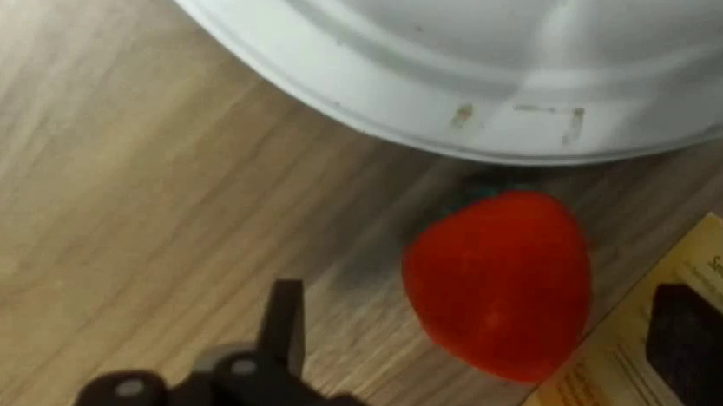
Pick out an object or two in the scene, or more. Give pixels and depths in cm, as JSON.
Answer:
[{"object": "white plate", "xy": [354, 64], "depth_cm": 13.9}]

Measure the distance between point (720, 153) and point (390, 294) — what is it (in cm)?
9.9

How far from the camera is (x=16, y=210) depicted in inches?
6.69

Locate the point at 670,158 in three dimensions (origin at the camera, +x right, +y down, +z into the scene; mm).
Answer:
(84, -12, 174)

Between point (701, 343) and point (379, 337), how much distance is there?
3.57 inches

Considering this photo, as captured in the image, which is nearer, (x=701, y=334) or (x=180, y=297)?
(x=701, y=334)

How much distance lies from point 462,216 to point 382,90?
0.126 ft

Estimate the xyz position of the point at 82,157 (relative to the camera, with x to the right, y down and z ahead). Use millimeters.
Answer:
(-72, -12, 164)

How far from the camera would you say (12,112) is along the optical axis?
0.519ft

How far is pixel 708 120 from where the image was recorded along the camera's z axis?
0.15 meters

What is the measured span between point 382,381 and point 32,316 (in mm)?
107

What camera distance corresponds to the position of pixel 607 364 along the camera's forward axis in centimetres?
17.4

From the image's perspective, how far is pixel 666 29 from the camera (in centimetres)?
14.8

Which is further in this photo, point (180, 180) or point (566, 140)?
point (180, 180)

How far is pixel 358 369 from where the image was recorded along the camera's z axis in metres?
0.20

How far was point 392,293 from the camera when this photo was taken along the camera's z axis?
0.617ft

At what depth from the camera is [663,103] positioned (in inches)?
5.73
